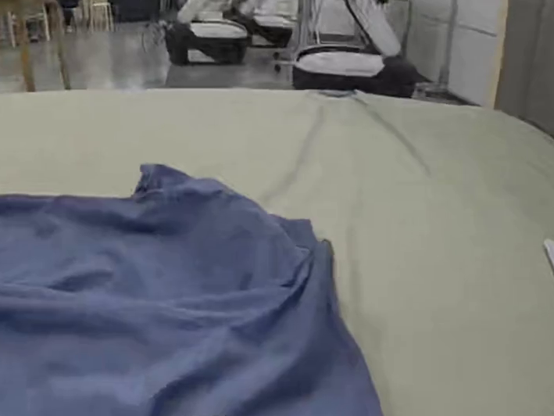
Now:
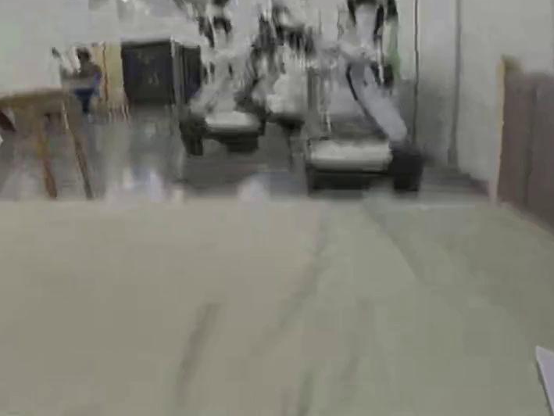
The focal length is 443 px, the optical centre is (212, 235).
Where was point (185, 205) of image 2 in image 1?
[175, 90]
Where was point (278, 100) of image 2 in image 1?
[267, 13]
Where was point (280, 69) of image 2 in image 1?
out of view
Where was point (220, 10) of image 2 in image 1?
out of view
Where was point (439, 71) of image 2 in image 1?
out of view
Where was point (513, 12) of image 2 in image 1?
out of view
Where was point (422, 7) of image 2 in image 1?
out of view
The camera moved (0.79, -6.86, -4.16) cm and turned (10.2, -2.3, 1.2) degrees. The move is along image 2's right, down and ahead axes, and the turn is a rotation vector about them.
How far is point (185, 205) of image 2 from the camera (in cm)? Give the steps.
Same point in image 1: (175, 90)
Lens distortion: small
With the camera's turn undone = (175, 90) rotated by (-10.2, 2.3, -1.2) degrees = (192, 174)
Parallax in y = 174 - 205 = -31 px
Pixels from centre = 174 - 235 = -61 px
Depth = (focal length * move down - pixels from centre * move ahead) / parallax = (443 * (-6.86) - (-61) * (-4.16)) / (-31) = (-3038.98 - 253.76) / (-31) = -3292.74 / (-31) = 106.2 cm
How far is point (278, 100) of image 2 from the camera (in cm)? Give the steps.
Same point in image 1: (267, 13)
Lens distortion: too large to triangulate
Estimated depth ~ 478.3 cm
